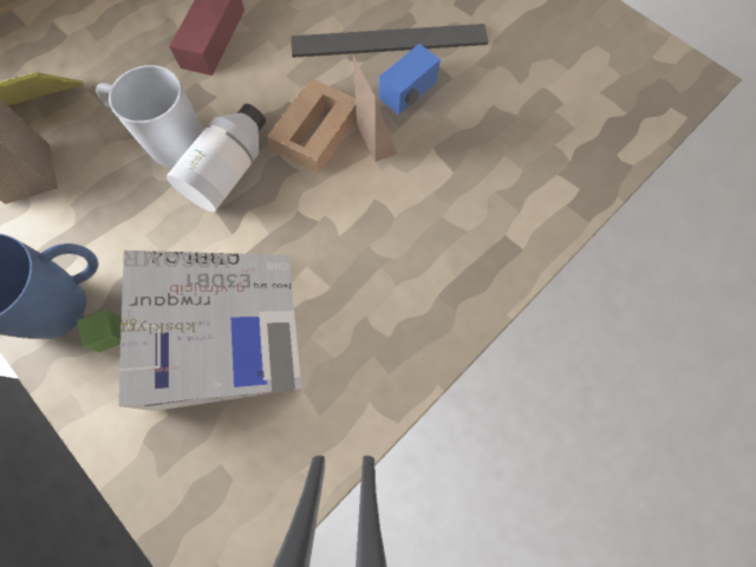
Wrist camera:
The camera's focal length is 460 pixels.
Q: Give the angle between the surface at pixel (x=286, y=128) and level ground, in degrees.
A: 0
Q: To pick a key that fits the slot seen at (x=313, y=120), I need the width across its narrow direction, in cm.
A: 2.0
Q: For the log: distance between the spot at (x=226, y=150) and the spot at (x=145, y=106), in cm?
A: 12.5
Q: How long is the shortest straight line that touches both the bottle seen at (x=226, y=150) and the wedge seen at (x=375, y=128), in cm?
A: 10.3
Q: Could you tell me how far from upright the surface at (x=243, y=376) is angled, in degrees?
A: 66
